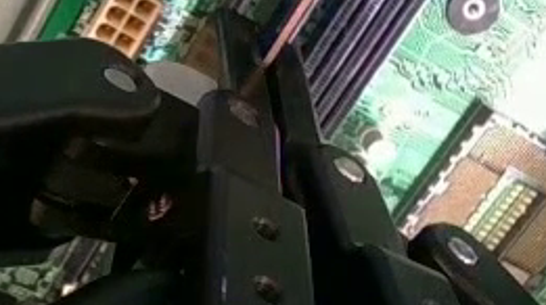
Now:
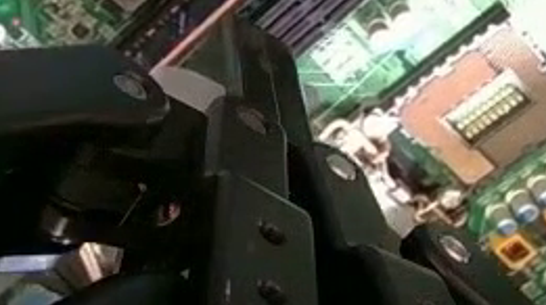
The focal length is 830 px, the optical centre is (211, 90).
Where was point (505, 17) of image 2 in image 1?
[487, 115]
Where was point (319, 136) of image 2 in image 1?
hidden
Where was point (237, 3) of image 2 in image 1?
hidden
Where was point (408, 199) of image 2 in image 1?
out of view
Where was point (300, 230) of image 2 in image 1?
on the gripper
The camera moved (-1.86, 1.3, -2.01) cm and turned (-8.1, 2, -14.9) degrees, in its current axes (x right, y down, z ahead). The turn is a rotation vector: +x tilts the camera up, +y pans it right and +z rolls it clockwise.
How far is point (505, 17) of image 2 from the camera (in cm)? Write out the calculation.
Same point in image 1: (487, 115)
Lens distortion: small
Corrected for the turn = (487, 115) rotated by (8.1, -2, 14.9) degrees = (455, 65)
Disparity in x = 455 - 505 = -50 px
Pixels from centre = 455 - 211 = 244 px
Depth = (focal length * move right - pixels from centre * move ahead) / disparity = (830 * (-1.86) - 244 * (-2.01)) / (-50) = (-1543.8 - (-490.44)) / (-50) = -1053.36 / (-50) = 21.1 cm
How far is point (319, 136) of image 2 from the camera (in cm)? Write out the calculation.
Same point in image 1: hidden, so can't triangulate
Estimated depth ~ 22.8 cm
